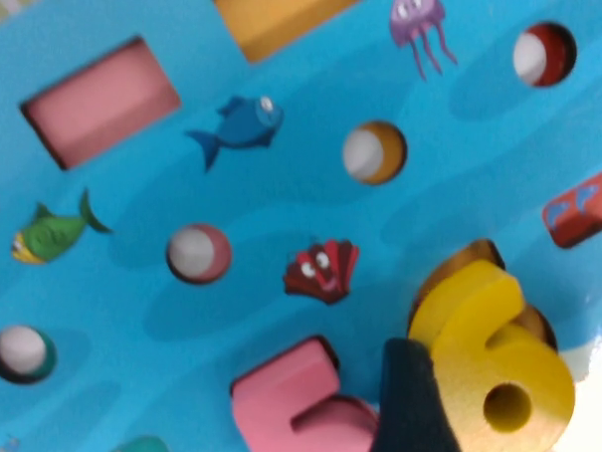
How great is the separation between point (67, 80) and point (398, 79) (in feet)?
0.193

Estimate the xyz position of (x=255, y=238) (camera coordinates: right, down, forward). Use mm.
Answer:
(-9, 2, 115)

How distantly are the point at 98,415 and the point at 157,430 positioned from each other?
0.012m

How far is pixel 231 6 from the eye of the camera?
10.7 cm

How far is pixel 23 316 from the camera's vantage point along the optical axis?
0.113 m

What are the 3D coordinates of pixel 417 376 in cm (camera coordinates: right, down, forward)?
(1.9, 2.4, 9.6)

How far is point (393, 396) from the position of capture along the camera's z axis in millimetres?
91

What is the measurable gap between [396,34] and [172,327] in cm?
6.9

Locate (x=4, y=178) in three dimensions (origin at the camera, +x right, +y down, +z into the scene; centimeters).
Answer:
(-5.2, -0.8, 10.8)

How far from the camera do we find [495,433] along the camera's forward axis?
115 mm

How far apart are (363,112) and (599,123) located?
0.153ft

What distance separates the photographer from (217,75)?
0.354 ft

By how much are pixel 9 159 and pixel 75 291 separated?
0.026m

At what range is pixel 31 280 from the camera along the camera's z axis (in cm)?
11.2

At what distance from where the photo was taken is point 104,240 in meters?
0.112

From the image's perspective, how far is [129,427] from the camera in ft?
0.393

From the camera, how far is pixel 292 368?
0.381 ft

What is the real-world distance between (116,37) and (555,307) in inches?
3.90
